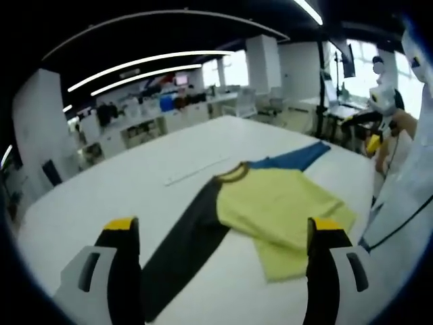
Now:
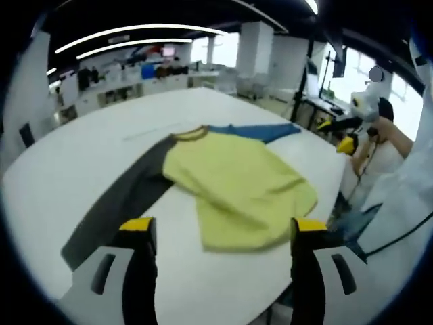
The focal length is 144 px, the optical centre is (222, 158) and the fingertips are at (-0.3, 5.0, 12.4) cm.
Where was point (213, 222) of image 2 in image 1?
[275, 259]
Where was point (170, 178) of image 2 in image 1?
[225, 223]
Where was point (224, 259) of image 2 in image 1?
[285, 286]
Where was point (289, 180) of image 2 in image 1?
[329, 206]
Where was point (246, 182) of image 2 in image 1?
[294, 216]
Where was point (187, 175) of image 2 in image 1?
[241, 218]
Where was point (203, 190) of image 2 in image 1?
[260, 231]
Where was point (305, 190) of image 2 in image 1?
[344, 212]
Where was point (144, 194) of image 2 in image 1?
[204, 244]
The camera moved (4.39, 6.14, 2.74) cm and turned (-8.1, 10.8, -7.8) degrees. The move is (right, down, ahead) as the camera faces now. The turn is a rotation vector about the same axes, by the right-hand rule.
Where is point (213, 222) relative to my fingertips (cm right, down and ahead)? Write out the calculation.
In image 1: (275, 259)
Lens distortion: too large to triangulate
Depth ≈ 22.8 cm
Right of the camera ≈ -1.4 cm
Down from the camera ≈ 11.0 cm
From the fingertips = (right, down, depth) - fingertips = (-1.4, 11.0, 22.8) - (-0.3, 5.0, 12.4) = (-1.1, 6.0, 10.4) cm
Between the fingers? no
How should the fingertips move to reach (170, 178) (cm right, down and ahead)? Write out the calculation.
In image 1: (225, 223)
Lens distortion: too large to triangulate
Depth ≈ 28.6 cm
Right of the camera ≈ -10.9 cm
Down from the camera ≈ 4.2 cm
From the fingertips = (right, down, depth) - fingertips = (-10.9, 4.2, 28.6) - (-0.3, 5.0, 12.4) = (-10.6, -0.8, 16.2) cm
Between the fingers? no
